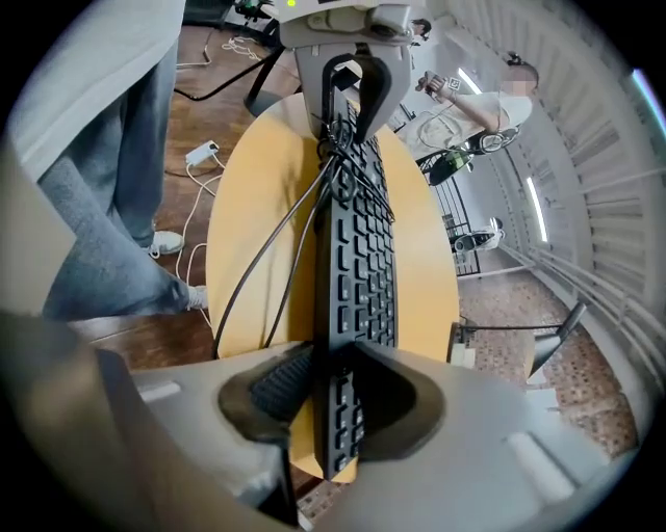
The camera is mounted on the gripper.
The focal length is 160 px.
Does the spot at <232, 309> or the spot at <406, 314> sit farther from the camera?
the spot at <406, 314>
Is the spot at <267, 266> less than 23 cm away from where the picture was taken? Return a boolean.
true
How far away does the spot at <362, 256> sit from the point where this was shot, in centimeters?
12.7 cm
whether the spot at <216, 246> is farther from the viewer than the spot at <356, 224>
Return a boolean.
false
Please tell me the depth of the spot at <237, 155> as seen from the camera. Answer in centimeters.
9.4 cm
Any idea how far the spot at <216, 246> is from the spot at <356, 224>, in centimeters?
10.2 cm
